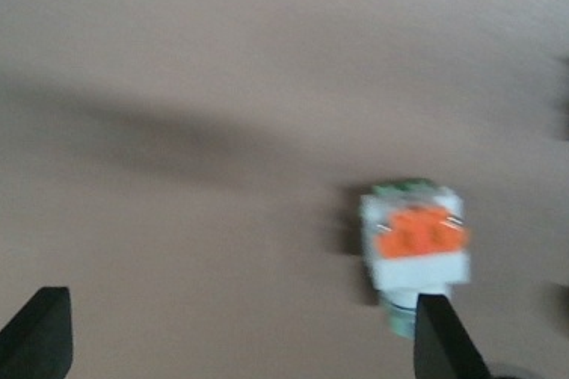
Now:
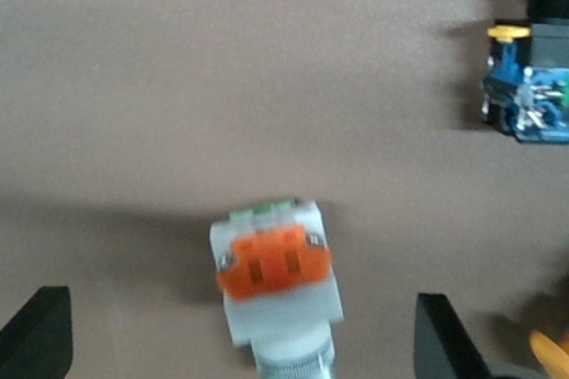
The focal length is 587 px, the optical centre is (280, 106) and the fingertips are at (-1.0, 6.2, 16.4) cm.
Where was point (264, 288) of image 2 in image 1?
[411, 251]
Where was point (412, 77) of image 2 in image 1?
[539, 94]
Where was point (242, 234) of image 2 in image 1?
[397, 207]
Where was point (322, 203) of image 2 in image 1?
[454, 188]
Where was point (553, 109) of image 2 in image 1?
out of view
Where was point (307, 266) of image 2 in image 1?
[447, 240]
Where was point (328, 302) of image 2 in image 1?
[459, 268]
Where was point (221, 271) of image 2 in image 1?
[378, 234]
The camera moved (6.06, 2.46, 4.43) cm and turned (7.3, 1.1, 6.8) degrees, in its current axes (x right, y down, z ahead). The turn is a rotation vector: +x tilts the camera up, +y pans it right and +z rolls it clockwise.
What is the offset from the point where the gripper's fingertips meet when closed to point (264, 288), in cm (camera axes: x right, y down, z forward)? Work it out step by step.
Match in image 1: (411, 251)
Lens distortion: small
Corrected for the turn = (411, 251) rotated by (-7.3, -1.1, -6.8) degrees = (425, 316)
Shift in x = 425 − 264 = 161 px
Pixels from centre = 425 − 280 = 145 px
Depth = (focal length × move right − pixels from centre × move ahead) / shift = (587 × 6.06 − 145 × 4.43) / 161 = (3557.22 − 642.35) / 161 = 2914.87 / 161 = 18.1 cm
Right of the camera = (x − centre x) × depth / focal length = (264 − 280) × 18.1 / 587 = -0.5 cm
Down from the camera = (y − centre y) × depth / focal length = (288 − 106) × 18.1 / 587 = 5.6 cm
Offset = (right, down, depth) − fingertips = (-0.5, 5.6, 18.1) − (-1.0, 6.2, 16.4) = (0.5, -0.6, 1.7) cm
Between the fingers? no
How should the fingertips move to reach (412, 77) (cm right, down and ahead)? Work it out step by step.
Match in image 1: (539, 94)
Lens distortion: small
Corrected for the turn = (539, 94) rotated by (-7.3, -1.1, -6.8) degrees = (527, 139)
Shift in x = 527 − 412 = 115 px
Pixels from centre = 527 − 280 = 247 px
Depth = (focal length × move right − pixels from centre × move ahead) / shift = (587 × 6.06 − 247 × 4.43) / 115 = (3557.22 − 1094.21) / 115 = 2463.01 / 115 = 21.4 cm
Right of the camera = (x − centre x) × depth / focal length = (412 − 280) × 21.4 / 587 = 4.8 cm
Down from the camera = (y − centre y) × depth / focal length = (77 − 106) × 21.4 / 587 = -1.1 cm
Offset = (right, down, depth) − fingertips = (4.8, -1.1, 21.4) − (-1.0, 6.2, 16.4) = (5.8, -7.3, 5.0) cm
Between the fingers? no
